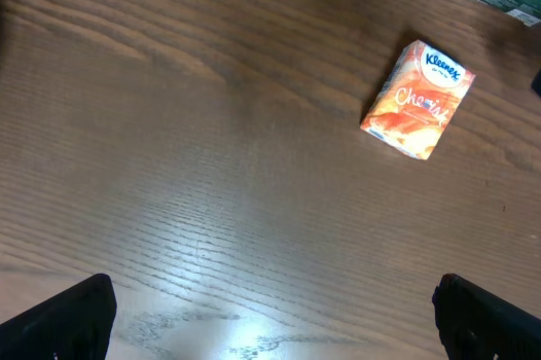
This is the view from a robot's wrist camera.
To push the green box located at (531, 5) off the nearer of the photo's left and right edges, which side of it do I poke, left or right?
left
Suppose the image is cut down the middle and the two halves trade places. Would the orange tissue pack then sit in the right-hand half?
no
